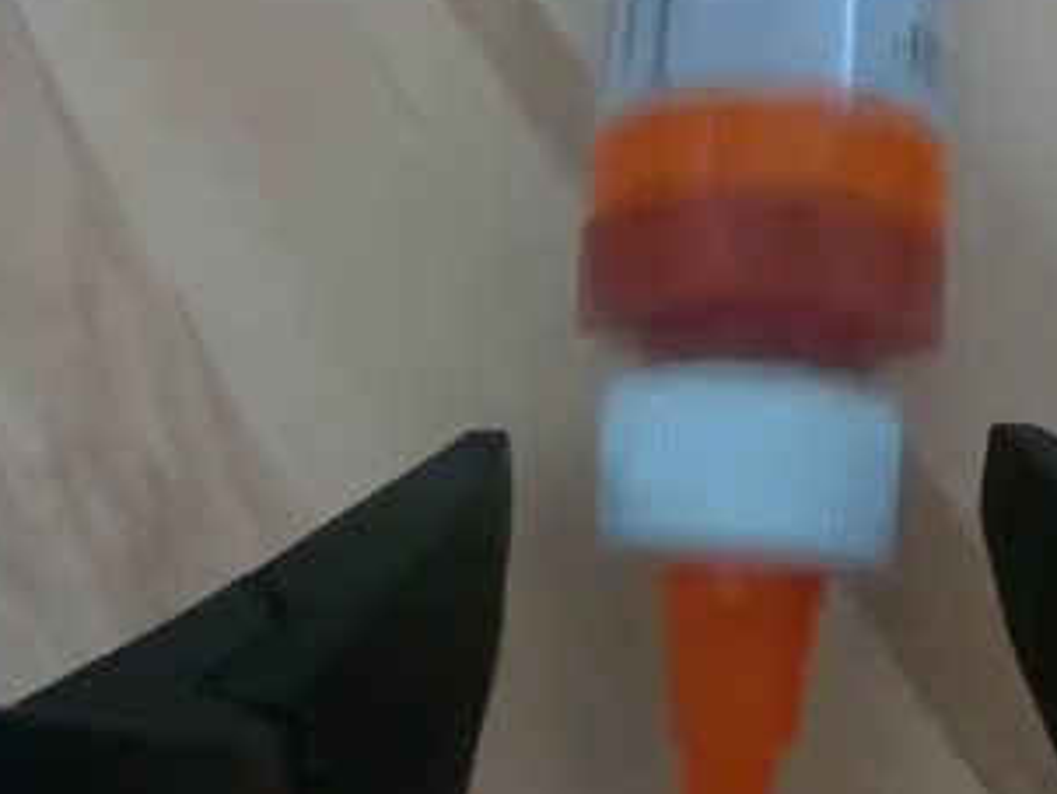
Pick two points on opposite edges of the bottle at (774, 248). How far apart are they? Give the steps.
Actual size ≈ 3.3 cm
Endpoints: (582, 242), (942, 255)
Size in the image = √((942 − 582)² + (255 − 242)²) = 360 px
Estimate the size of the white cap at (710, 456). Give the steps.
Actual size ≈ 2.5 cm
Endpoints: (603, 448), (896, 471)
Size in the image = √((896 − 603)² + (471 − 448)²) = 294 px
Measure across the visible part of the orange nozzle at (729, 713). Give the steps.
Actual size ≈ 1.1 cm
Endpoints: (673, 713), (799, 713)
Size in the image = 799 − 673 = 126 px
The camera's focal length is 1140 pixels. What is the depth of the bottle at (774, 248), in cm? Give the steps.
Depth = focal length × actual size ÷ size in the image = 1140 × 3.3 ÷ 360 = 10.4 cm
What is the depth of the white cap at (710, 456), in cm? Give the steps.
Depth = focal length × actual size ÷ size in the image = 1140 × 2.5 ÷ 294 = 9.7 cm
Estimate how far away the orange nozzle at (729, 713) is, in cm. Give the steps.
Depth = focal length × actual size ÷ size in the image = 1140 × 1.1 ÷ 126 = 10.0 cm
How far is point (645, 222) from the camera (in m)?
0.100
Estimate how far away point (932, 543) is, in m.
0.121
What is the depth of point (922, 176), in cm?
10.1
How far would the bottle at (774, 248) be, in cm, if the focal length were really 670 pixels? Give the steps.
Depth = focal length × actual size ÷ size in the image = 670 × 3.3 ÷ 360 = 6.1 cm
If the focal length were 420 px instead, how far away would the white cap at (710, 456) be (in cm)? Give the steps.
Depth = focal length × actual size ÷ size in the image = 420 × 2.5 ÷ 294 = 3.6 cm
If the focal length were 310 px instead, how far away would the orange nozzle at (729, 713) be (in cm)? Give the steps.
Depth = focal length × actual size ÷ size in the image = 310 × 1.1 ÷ 126 = 2.7 cm
